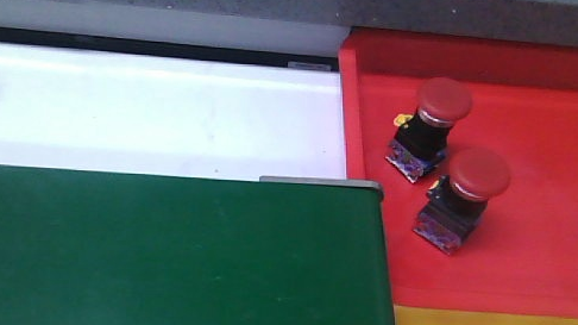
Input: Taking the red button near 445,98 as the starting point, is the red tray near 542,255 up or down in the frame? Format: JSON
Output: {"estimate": "down"}
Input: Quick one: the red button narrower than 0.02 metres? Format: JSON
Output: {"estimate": false}
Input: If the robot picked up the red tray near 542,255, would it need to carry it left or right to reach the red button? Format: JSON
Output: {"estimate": "left"}
